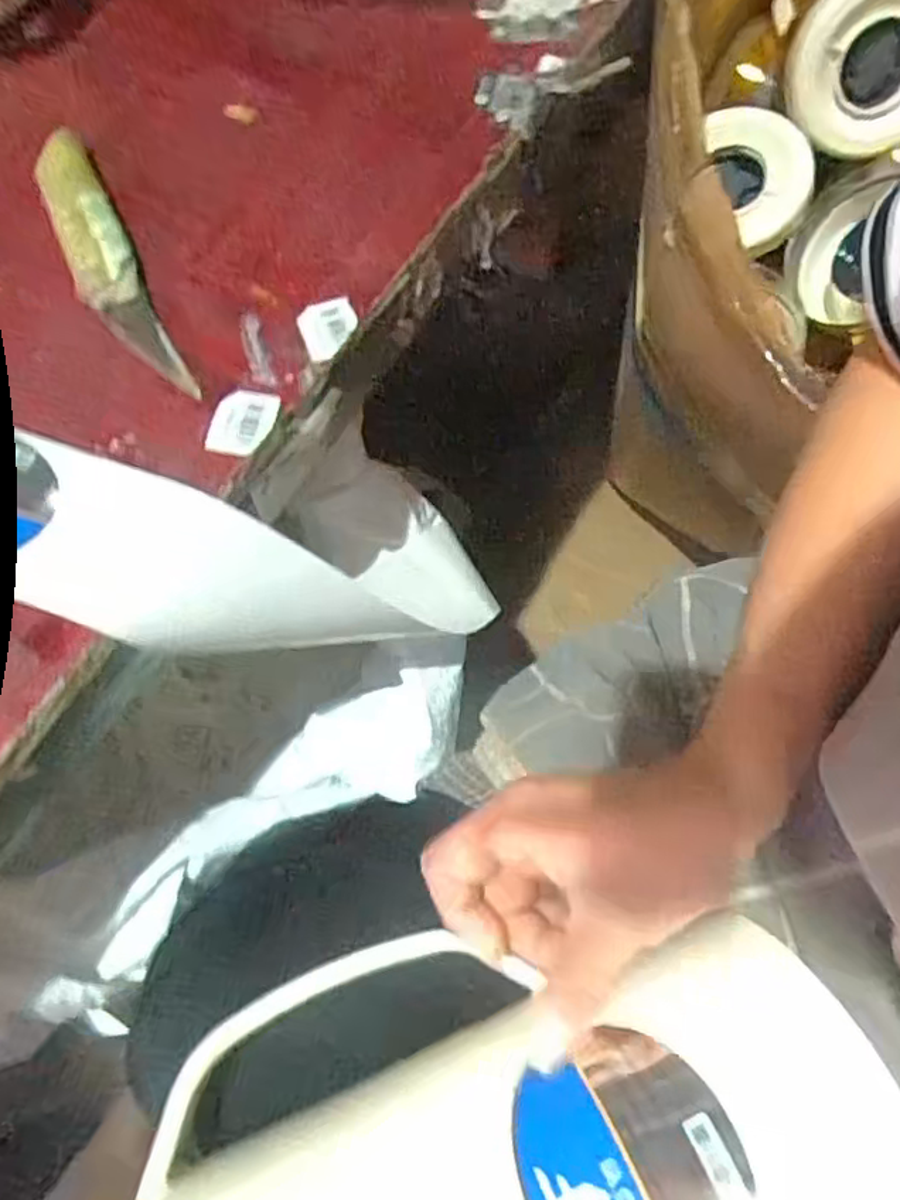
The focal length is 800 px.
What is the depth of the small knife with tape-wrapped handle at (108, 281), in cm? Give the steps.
Endpoints: (61, 127), (186, 394)
Actual span ~ 14.4 cm
Apparent span = sqrt((186 - 61)**2 + (394 - 127)**2) = 295 px
Depth = focal length * actual span / apparent span = 800 * 14.4 / 295 = 39.1 cm
